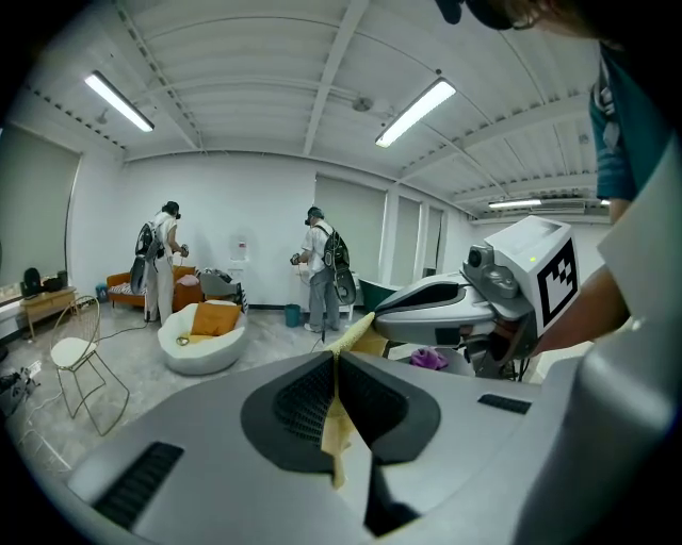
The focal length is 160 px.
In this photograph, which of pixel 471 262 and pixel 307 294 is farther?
pixel 307 294

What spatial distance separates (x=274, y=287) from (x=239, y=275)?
67.1cm

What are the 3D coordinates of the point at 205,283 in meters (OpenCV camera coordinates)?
(-1.598, 0.129, 1.580)

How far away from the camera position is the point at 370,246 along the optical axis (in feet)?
11.084

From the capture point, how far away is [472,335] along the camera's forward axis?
10.1cm

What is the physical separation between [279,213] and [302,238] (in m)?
0.599

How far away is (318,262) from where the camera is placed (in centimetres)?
200.9

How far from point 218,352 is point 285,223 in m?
2.211

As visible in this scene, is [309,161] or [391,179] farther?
[391,179]

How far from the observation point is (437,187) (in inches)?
128.57

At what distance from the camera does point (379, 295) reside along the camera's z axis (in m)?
2.722

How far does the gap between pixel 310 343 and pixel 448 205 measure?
4690 mm

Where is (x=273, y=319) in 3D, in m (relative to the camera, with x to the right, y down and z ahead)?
(-1.059, 0.753, 2.401)

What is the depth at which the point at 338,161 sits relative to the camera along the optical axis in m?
2.550

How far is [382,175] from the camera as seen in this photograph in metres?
2.858

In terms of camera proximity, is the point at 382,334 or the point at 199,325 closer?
the point at 382,334

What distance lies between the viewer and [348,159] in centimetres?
259.8

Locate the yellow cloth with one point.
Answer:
(339,427)
